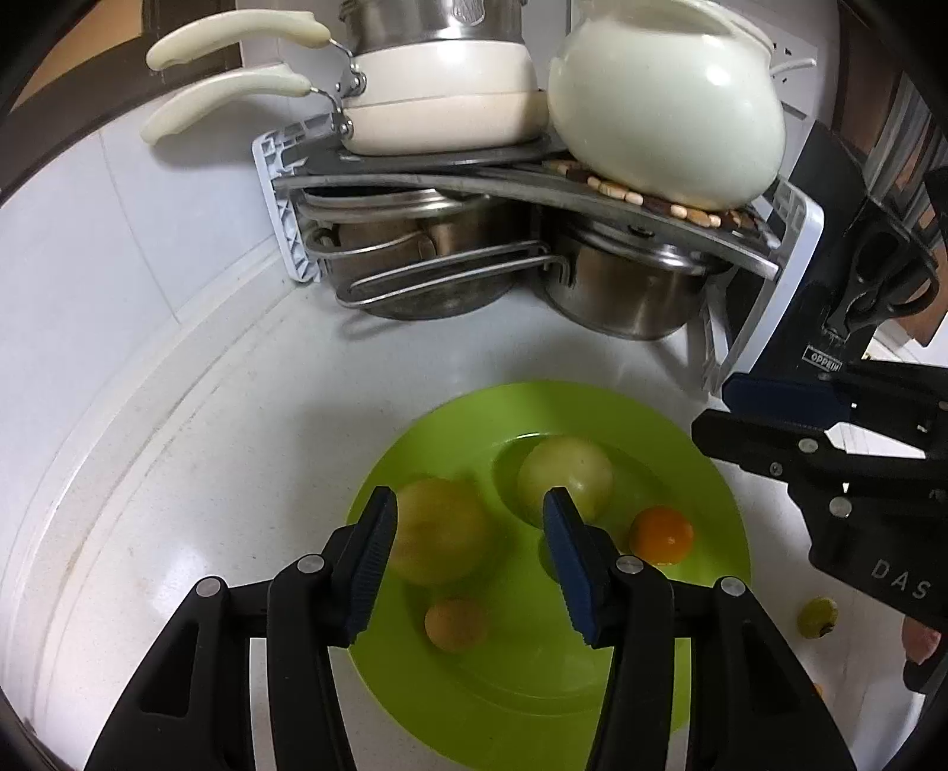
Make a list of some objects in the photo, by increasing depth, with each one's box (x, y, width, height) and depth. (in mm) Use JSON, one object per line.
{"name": "green plate", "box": [349, 381, 401, 390], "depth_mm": 127}
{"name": "brown egg", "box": [425, 598, 63, 56], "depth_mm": 134}
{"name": "yellow-green round fruit", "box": [388, 478, 102, 109], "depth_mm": 149}
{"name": "orange fruit", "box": [629, 506, 65, 60], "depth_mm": 150}
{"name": "yellow-green round fruit", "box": [517, 437, 97, 90], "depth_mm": 160}
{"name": "wooden bead trivet", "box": [543, 159, 217, 75], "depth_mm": 184}
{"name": "white ceramic pot", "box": [344, 91, 205, 64], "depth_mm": 185}
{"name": "stainless steel pot", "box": [296, 189, 273, 131], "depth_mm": 233}
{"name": "stainless steel pot", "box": [543, 218, 186, 122], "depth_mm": 241}

